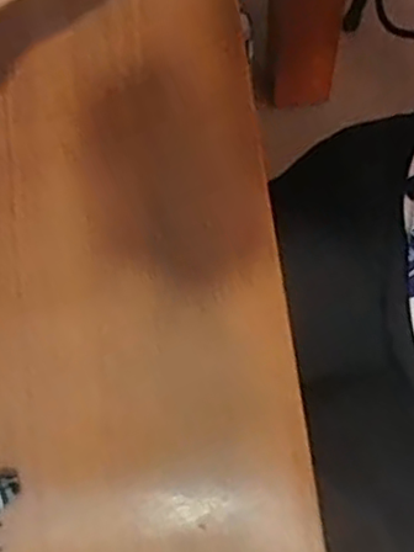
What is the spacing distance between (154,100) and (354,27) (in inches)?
32.75

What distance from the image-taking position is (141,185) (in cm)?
41.5

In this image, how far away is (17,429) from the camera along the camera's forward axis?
0.36 meters

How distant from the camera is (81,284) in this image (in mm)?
395

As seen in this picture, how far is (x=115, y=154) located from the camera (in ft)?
1.38

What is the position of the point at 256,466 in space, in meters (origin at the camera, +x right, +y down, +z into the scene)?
(0.023, 0.088, 0.348)

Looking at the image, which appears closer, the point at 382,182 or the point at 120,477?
the point at 120,477

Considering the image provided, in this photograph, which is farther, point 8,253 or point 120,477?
point 8,253

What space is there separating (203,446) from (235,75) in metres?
0.21

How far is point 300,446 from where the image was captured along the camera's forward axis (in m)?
0.35

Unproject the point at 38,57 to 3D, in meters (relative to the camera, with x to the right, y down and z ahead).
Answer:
(-0.089, -0.117, 0.430)

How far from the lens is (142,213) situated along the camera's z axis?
41.0 cm

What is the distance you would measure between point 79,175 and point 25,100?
0.161ft

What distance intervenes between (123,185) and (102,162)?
17mm

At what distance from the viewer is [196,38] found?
44.0 cm

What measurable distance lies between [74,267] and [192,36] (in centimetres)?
14.9

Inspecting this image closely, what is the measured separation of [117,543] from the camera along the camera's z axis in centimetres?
33.7

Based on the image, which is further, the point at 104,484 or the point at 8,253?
the point at 8,253

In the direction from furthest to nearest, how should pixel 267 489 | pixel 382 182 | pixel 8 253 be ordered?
pixel 382 182, pixel 8 253, pixel 267 489

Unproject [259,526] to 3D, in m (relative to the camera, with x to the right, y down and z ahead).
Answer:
(0.024, 0.114, 0.339)

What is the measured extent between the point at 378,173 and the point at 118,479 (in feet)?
1.53

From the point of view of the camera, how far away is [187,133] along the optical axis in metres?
0.42

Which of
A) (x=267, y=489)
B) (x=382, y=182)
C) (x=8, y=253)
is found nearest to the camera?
(x=267, y=489)
